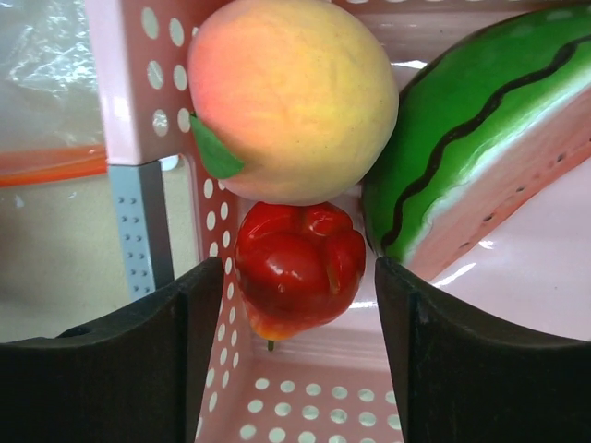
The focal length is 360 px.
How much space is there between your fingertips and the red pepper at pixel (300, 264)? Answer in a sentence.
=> From the end effector fingertips to the red pepper at pixel (300, 264) it is 0.8cm.
